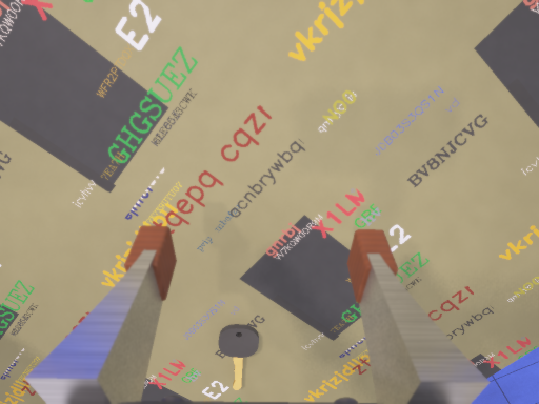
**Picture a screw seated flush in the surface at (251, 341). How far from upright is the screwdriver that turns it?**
0°

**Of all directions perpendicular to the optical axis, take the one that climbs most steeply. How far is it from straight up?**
64°

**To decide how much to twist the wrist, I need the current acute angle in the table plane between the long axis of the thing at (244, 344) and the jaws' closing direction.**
87°

